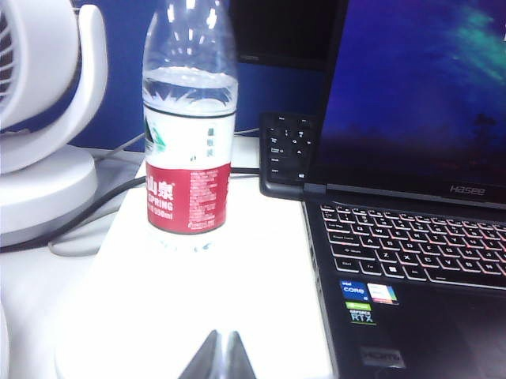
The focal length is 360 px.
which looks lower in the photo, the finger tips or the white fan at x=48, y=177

In the photo, the finger tips appear lower than the white fan at x=48, y=177.

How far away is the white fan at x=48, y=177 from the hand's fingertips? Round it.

About 15 inches from the white fan at x=48, y=177.

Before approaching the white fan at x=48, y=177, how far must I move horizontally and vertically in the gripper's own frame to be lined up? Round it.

Move the gripper 9 inches to the left and 4 inches down.

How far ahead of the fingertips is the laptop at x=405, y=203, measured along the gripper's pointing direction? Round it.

11 inches.

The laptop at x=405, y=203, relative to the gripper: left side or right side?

From what I can see, right.

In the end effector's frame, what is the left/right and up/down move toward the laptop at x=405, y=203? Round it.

Aligning the claw with the laptop at x=405, y=203 in the gripper frame takes 7 inches to the right and 5 inches down.

